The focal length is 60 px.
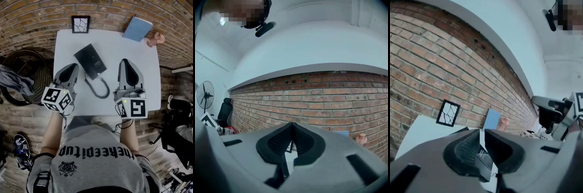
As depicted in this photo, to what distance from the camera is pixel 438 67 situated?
0.287m

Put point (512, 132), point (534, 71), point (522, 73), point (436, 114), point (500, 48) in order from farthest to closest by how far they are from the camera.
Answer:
1. point (512, 132)
2. point (534, 71)
3. point (522, 73)
4. point (500, 48)
5. point (436, 114)

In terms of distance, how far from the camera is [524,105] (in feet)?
3.394

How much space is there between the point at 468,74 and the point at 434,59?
231 mm

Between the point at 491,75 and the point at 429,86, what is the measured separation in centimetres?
44.8

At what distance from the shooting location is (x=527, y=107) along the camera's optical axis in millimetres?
1175

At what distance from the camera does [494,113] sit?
1.886 ft

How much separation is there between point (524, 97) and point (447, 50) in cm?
116.1

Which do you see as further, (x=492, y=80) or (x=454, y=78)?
(x=492, y=80)

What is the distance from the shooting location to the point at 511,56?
469 millimetres

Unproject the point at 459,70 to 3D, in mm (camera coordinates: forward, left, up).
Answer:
(364, 166, 167)

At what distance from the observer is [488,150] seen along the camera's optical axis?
0.090m

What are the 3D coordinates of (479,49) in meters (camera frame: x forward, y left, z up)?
(0.413, 0.049, 0.357)

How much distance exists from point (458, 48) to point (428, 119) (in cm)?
47.6

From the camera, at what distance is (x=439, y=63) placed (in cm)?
28.6

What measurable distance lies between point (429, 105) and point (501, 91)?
582 millimetres

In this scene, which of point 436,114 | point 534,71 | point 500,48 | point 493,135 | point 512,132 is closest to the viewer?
point 493,135

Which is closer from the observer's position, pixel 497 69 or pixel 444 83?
pixel 444 83

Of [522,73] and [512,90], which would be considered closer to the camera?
[522,73]

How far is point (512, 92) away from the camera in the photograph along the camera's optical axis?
2.429 ft

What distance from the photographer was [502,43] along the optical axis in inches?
14.85

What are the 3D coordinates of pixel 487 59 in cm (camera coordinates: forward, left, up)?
(46.9, -1.4, 30.2)

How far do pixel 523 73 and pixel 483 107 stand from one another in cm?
52.8
